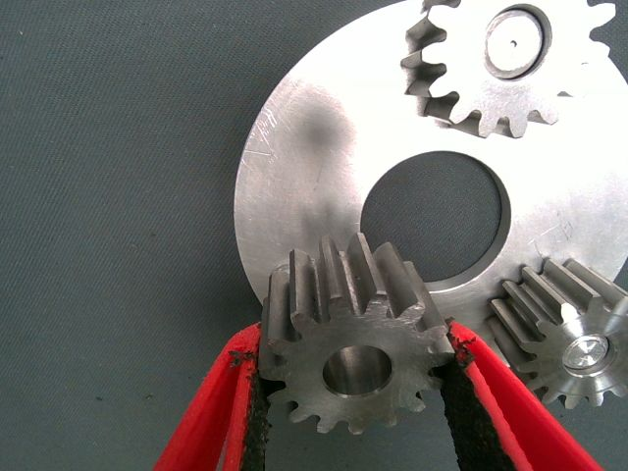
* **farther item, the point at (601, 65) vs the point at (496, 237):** The point at (496, 237)
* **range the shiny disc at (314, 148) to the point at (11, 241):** 12.2 cm
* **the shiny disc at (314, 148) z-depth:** 11.9 cm
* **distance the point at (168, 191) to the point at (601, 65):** 14.1 cm
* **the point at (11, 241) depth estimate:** 14.2 cm
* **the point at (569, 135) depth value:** 11.5 cm
